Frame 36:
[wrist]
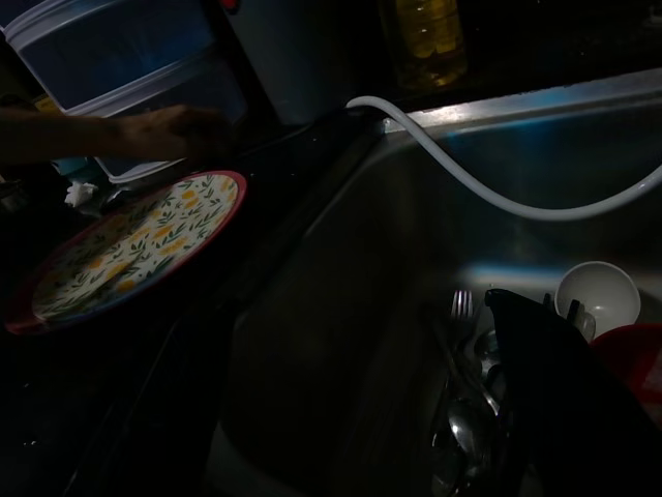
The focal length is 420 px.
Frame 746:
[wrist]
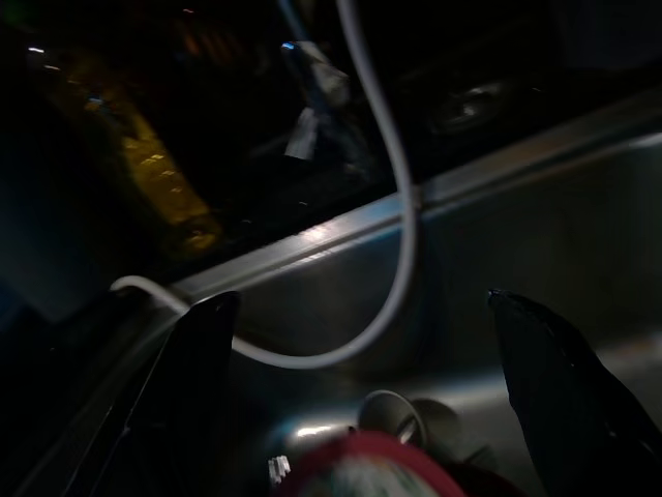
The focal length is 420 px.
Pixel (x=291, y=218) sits 380 mm from the camera.
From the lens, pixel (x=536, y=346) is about 86 mm away.
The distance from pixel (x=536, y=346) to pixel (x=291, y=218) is 307 mm.
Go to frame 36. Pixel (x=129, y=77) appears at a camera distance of 506 mm.
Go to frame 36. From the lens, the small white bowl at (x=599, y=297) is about 381 mm away.
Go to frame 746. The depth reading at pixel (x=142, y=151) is 417 mm.
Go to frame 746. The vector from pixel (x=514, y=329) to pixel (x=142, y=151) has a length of 409 mm.
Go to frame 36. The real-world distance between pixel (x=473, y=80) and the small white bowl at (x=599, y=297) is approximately 235 mm.
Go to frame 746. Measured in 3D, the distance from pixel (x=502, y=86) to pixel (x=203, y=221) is 312 mm.
